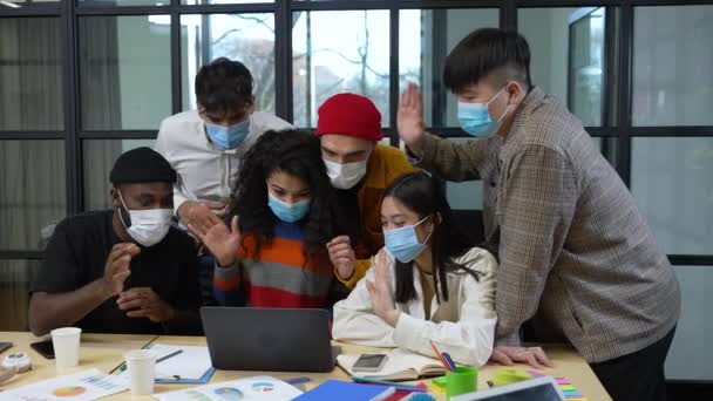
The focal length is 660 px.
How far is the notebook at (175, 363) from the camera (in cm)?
180.3
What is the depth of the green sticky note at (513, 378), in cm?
164.3
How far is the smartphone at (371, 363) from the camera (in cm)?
178.5
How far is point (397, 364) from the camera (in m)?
1.757
